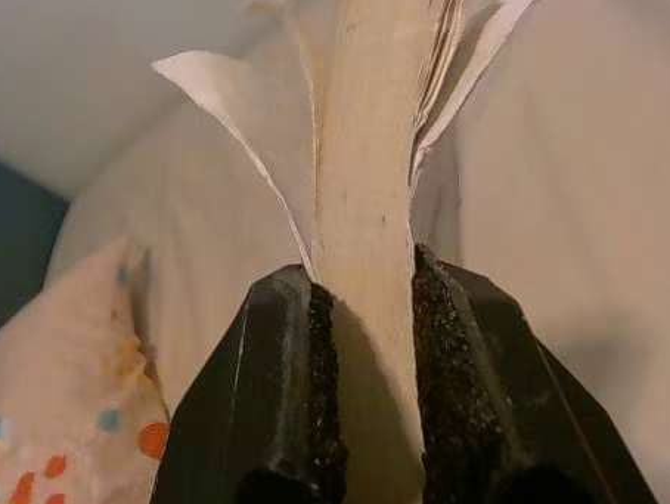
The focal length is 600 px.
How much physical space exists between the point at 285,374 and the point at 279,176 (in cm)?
5.2

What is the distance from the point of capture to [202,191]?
83.7 centimetres

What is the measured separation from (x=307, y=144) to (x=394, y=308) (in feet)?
0.136

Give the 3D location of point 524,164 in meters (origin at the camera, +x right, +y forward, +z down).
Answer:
(0.149, 0.484, -0.069)

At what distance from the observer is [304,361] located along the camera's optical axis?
2.71 inches

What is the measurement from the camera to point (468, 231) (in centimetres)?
49.5

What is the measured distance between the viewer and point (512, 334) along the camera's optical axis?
0.073 meters

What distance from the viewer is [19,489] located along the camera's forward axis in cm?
55.3

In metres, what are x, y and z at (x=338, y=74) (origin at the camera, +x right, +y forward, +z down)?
(0.001, 0.116, -0.034)

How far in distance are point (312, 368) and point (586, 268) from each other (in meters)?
0.381

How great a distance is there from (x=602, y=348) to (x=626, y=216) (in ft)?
0.296

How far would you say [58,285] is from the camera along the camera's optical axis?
76.7cm

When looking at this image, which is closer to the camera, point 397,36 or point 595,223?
point 397,36

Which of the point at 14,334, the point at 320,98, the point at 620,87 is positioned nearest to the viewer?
the point at 320,98

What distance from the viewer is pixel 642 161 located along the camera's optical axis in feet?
1.361

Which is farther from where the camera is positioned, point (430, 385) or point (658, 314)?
point (658, 314)

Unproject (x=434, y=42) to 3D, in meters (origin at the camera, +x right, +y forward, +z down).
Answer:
(0.019, 0.115, -0.040)

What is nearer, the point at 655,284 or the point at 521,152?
the point at 655,284

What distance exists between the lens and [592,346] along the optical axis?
0.386 metres

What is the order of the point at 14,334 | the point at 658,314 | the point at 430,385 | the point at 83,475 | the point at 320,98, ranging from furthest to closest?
the point at 14,334, the point at 83,475, the point at 658,314, the point at 320,98, the point at 430,385

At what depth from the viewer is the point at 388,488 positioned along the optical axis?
7.8 cm

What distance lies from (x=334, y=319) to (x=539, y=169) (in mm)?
420

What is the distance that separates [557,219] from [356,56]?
0.362 metres
